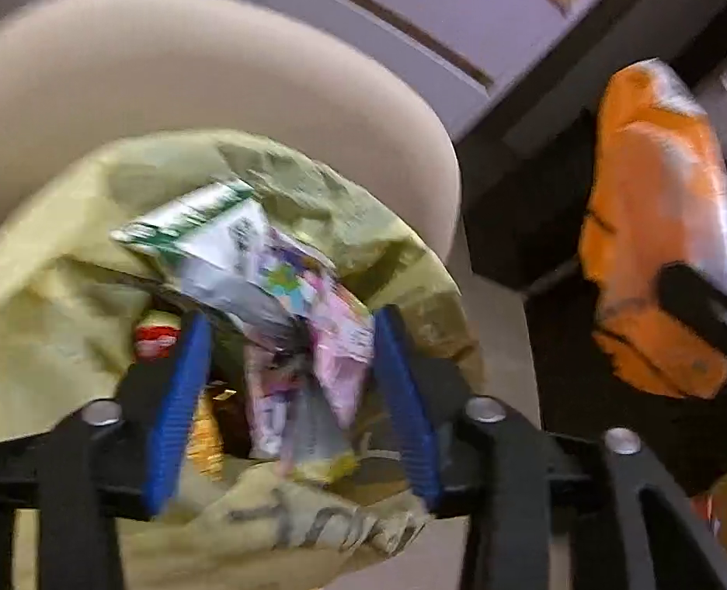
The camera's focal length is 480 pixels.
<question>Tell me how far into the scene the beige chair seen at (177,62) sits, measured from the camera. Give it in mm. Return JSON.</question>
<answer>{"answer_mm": 200}</answer>
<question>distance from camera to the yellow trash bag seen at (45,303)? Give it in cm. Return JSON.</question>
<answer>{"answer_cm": 13.3}</answer>
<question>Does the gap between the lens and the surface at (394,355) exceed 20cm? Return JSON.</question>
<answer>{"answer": false}</answer>
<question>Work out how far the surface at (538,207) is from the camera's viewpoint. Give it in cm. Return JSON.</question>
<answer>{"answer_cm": 167.6}</answer>
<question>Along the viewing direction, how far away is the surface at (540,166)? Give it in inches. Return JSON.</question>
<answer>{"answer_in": 66.0}</answer>
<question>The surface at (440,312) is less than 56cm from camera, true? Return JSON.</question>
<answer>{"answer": true}</answer>
